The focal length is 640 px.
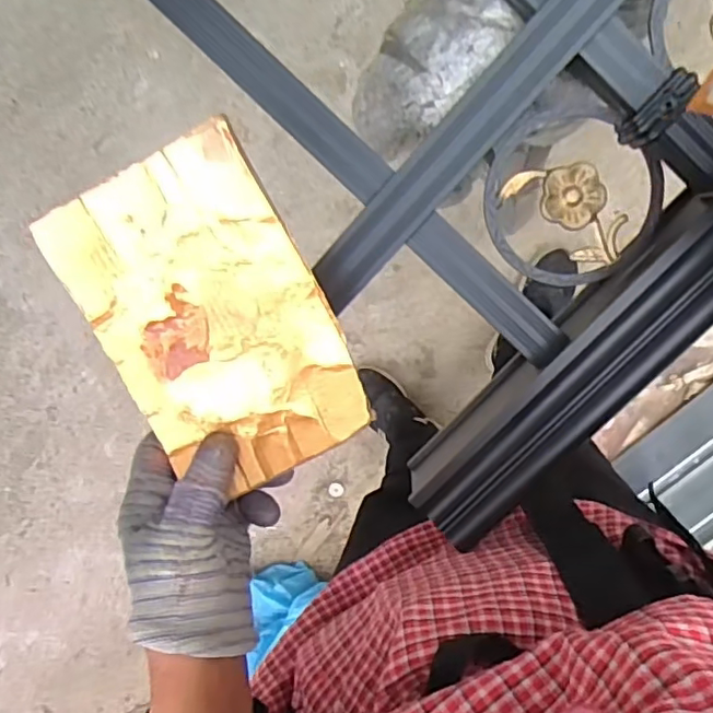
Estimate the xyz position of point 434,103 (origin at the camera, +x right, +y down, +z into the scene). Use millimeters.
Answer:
(46, -148, 384)

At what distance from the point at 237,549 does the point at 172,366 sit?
101mm

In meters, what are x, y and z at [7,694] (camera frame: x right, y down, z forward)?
(-0.651, 0.632, 1.146)

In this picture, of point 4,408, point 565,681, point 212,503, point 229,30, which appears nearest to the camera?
point 565,681

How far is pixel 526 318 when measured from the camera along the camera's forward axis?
14.82 inches

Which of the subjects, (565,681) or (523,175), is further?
(523,175)

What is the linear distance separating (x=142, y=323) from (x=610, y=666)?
0.257m

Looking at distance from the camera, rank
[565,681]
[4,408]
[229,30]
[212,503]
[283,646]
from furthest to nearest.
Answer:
[4,408]
[283,646]
[229,30]
[212,503]
[565,681]

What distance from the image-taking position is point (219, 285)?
322mm

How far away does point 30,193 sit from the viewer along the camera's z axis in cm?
103.7

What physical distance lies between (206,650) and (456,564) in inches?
5.87

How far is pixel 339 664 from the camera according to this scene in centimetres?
34.1

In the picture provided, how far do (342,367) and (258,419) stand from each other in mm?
52

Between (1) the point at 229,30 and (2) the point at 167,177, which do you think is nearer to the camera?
(2) the point at 167,177

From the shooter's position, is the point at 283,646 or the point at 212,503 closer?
the point at 212,503

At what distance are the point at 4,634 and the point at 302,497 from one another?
601mm

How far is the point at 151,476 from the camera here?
314 mm

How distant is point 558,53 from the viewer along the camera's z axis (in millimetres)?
346

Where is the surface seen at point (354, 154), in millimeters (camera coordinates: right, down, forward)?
(-1, -114, 368)

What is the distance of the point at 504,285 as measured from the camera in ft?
1.240

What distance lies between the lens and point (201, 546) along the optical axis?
0.287 m

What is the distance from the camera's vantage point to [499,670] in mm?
239

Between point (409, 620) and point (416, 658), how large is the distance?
0.019 meters
